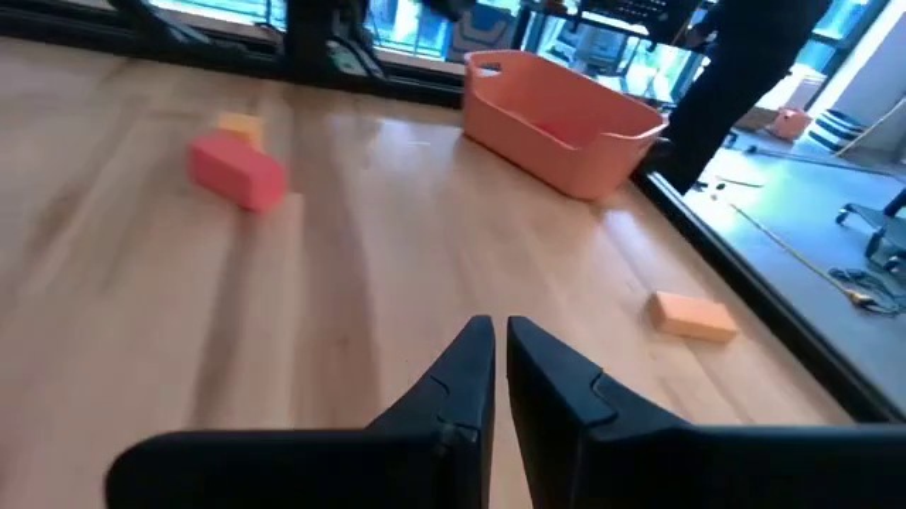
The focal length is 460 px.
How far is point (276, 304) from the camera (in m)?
0.27
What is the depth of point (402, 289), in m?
0.30
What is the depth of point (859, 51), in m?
4.03
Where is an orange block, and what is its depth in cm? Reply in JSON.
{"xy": [687, 317], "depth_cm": 33.2}
